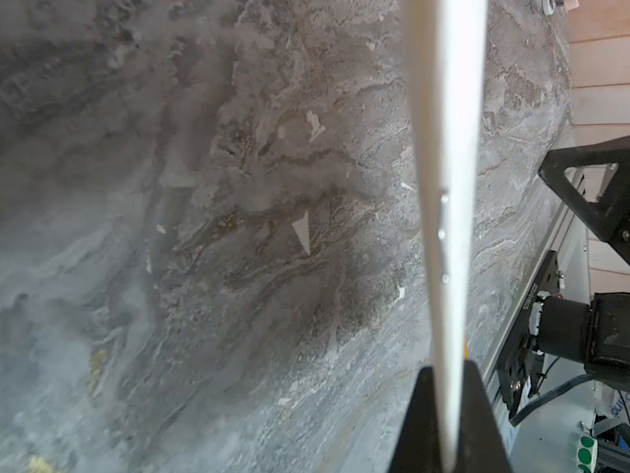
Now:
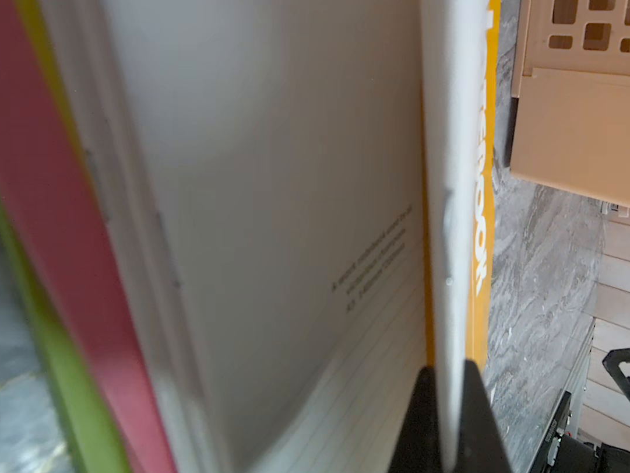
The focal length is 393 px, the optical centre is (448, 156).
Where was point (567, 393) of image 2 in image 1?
[551, 252]
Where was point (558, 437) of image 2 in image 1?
[540, 301]
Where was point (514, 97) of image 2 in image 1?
out of view
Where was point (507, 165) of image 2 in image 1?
out of view
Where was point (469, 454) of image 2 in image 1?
on the gripper
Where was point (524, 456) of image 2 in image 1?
[478, 328]
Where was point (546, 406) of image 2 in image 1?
[508, 264]
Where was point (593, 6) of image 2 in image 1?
out of view
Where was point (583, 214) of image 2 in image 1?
out of view
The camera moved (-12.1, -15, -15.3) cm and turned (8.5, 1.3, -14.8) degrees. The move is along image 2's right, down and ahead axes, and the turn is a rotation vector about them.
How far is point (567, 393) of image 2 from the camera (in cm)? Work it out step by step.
In image 1: (551, 252)
Lens distortion: small, but non-square pixels can throw off triangulation
Estimated depth ~ 67.5 cm
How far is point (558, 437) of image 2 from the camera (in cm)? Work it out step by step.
In image 1: (540, 301)
Lens distortion: small, but non-square pixels can throw off triangulation
Estimated depth ~ 60.3 cm
